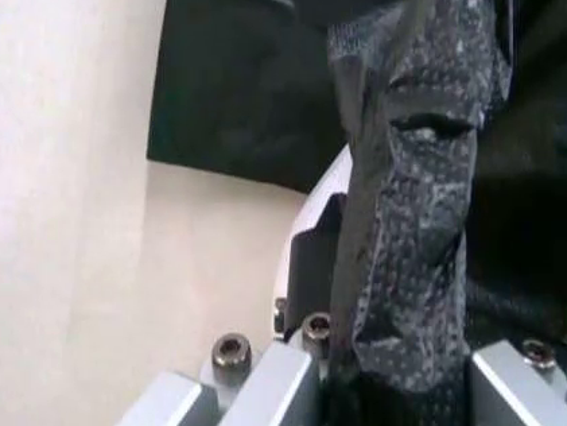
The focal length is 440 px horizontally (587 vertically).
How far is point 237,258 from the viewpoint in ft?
1.459

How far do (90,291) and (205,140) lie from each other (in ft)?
0.560

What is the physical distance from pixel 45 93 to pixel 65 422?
0.269m

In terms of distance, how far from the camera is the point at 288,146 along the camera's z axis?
1.257ft

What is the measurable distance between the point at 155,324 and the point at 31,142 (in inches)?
6.73

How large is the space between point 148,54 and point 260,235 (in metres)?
0.162

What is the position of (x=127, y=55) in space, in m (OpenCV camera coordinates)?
(-0.126, -0.095, 0.364)

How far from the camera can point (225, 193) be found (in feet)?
1.375

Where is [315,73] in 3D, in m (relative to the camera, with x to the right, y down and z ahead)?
(0.028, -0.086, 0.361)

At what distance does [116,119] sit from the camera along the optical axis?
14.92 inches

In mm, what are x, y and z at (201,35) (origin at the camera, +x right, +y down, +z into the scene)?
(-60, -98, 329)

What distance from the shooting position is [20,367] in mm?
445

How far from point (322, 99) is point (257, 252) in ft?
0.464

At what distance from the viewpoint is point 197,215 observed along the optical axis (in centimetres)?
42.2

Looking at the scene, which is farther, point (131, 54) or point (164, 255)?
point (164, 255)

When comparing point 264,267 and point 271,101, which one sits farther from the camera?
point 264,267

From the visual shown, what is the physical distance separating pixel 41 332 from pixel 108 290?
2.83 inches

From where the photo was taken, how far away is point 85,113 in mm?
373

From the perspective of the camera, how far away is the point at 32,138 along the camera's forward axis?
373 mm

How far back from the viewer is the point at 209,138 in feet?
1.193
